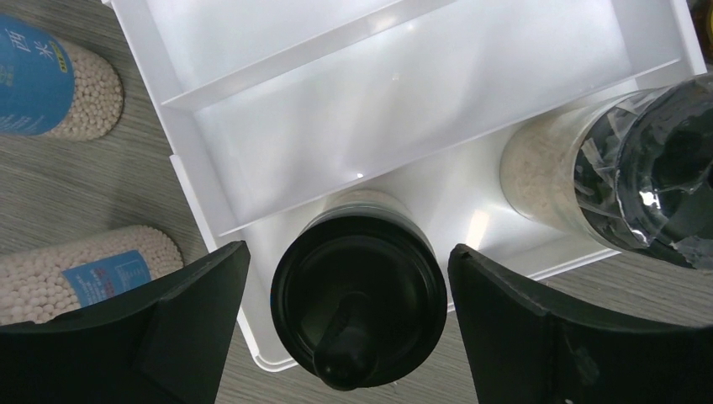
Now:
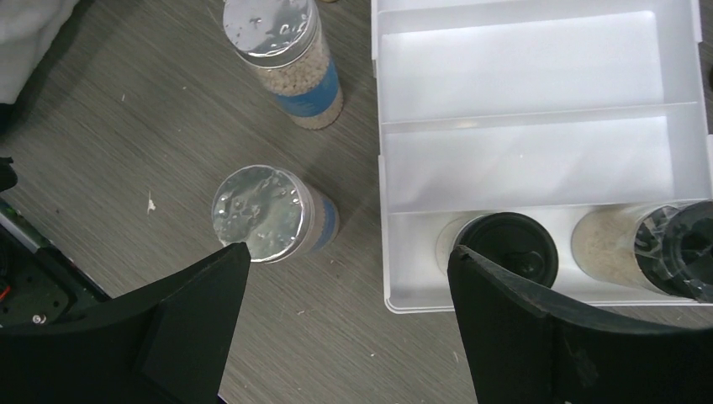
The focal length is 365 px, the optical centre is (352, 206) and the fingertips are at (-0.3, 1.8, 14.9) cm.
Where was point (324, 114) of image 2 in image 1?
[81, 116]
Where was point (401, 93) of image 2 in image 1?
[196, 36]
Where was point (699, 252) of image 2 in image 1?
[690, 185]
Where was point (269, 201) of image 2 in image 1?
out of view
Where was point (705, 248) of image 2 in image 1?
[698, 176]
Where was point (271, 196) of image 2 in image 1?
out of view
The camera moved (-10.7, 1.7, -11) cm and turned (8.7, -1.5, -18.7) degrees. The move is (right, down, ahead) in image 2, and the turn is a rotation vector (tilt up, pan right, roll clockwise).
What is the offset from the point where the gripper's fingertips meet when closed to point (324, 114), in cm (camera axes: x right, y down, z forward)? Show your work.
In image 1: (81, 116)
Lens distortion: small
With the camera's turn undone = (81, 116) rotated by (-8.7, 1.5, 18.7) degrees = (138, 98)
Shift in x = 138 - 324 = -186 px
Pixels from centre = 138 - 352 = -214 px
Depth = (focal length * move right - pixels from centre * move ahead) / shift = (365 * (-10.7) - (-214) * (-11)) / (-186) = (-3905.5 - 2354) / (-186) = -6259.5 / (-186) = 33.7 cm
Right of the camera = (x - centre x) * depth / focal length = (324 - 352) * 33.7 / 365 = -2.6 cm
Down from the camera = (y - centre y) * depth / focal length = (114 - 206) * 33.7 / 365 = -8.5 cm
From the fingertips = (right, down, depth) - fingertips = (-2.6, -8.5, 33.7) - (-0.3, 1.8, 14.9) = (-2.3, -10.3, 18.8) cm
Between the fingers? no
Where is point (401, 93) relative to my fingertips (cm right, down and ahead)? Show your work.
In image 1: (196, 36)
Lens distortion: small
With the camera's turn undone = (196, 36) rotated by (-8.7, 1.5, 18.7) degrees = (266, 64)
Shift in x = 266 - 401 = -135 px
Pixels from centre = 266 - 352 = -86 px
Depth = (focal length * move right - pixels from centre * move ahead) / shift = (365 * (-10.7) - (-86) * (-11)) / (-135) = (-3905.5 - 946) / (-135) = -4851.5 / (-135) = 35.9 cm
Right of the camera = (x - centre x) * depth / focal length = (401 - 352) * 35.9 / 365 = 4.8 cm
Down from the camera = (y - centre y) * depth / focal length = (93 - 206) * 35.9 / 365 = -11.1 cm
From the fingertips = (right, down, depth) - fingertips = (4.8, -11.1, 35.9) - (-0.3, 1.8, 14.9) = (5.1, -12.9, 21.0) cm
Between the fingers? no
